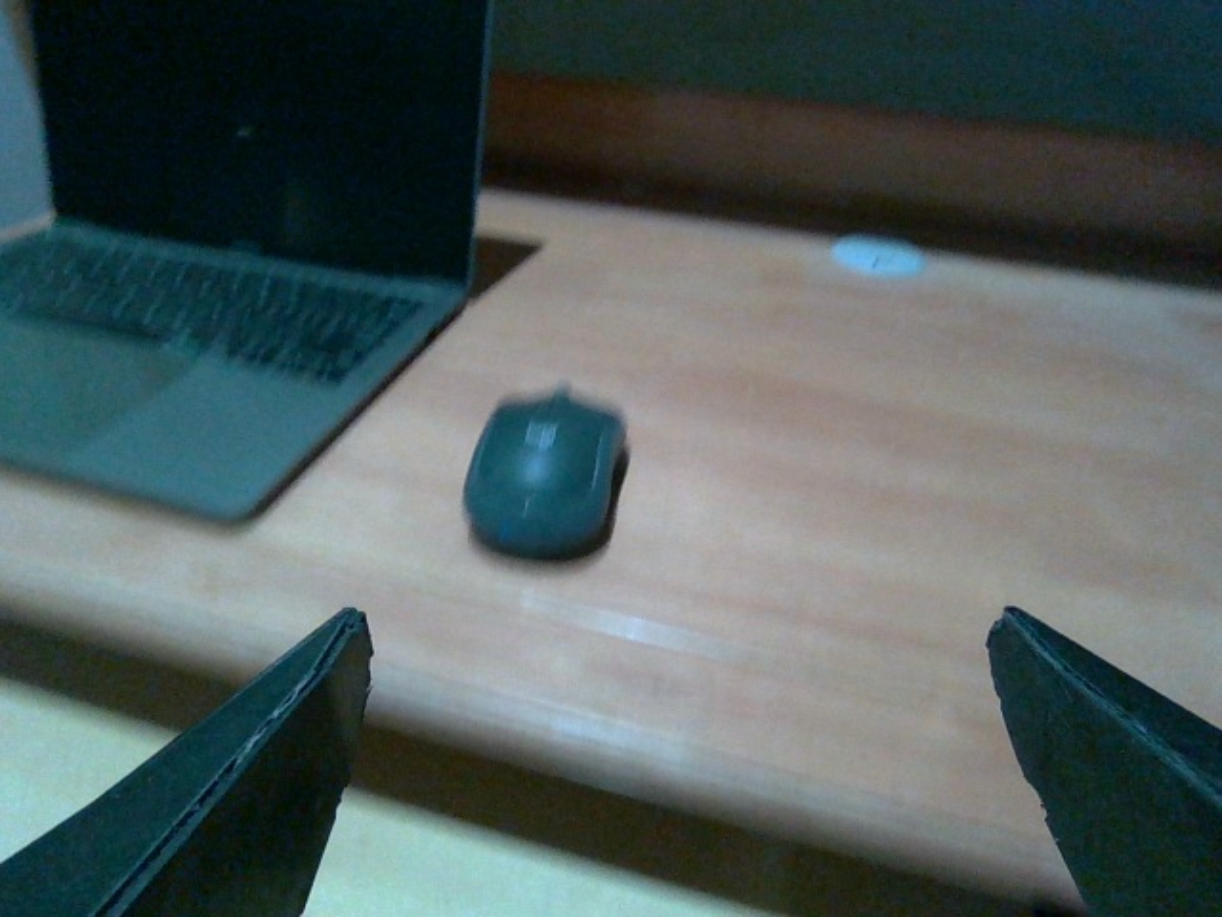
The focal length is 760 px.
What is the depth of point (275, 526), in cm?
30.6
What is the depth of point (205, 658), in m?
0.25
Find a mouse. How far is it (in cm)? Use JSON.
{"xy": [548, 480], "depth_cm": 29.1}
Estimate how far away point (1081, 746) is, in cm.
8.3
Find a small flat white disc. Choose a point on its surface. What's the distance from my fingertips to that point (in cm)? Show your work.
Where the fingertips would meet: at (671, 638), depth: about 10.0 cm
Small flat white disc: at (879, 255), depth: about 60.8 cm
Forward = object depth - fingertip depth = 60.8 - 10.0 = 50.8 cm
Right of the fingertips: about 20.7 cm
Down from the fingertips: about -19.3 cm
Straight-line distance = sqrt(forward^2 + right^2 + down^2) = sqrt(50.8^2 + 20.7^2 + (-19.3)^2) = 58.2 cm
